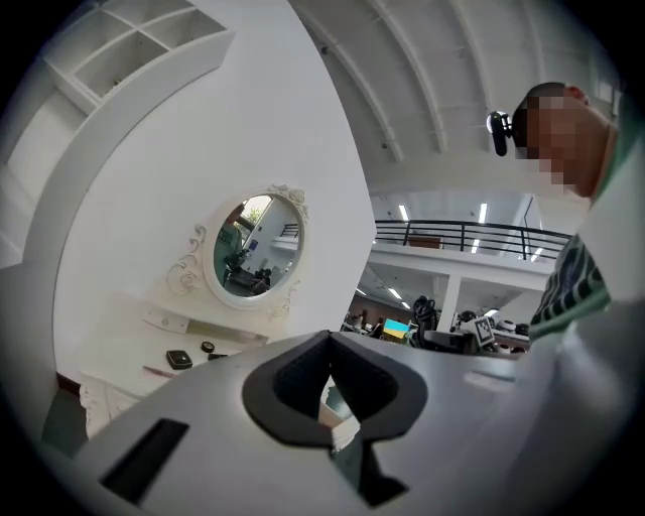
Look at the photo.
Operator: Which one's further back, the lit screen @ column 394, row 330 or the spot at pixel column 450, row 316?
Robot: the lit screen @ column 394, row 330
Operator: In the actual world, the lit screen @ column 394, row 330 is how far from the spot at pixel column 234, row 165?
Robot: 751 cm
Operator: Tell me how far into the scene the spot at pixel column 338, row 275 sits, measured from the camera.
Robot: 125 cm
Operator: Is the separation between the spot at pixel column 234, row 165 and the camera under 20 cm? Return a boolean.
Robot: false
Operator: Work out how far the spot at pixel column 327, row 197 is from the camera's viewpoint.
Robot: 102 cm
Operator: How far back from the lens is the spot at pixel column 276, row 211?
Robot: 80 cm
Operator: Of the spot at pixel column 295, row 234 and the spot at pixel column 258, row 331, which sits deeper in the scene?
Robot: the spot at pixel column 295, row 234
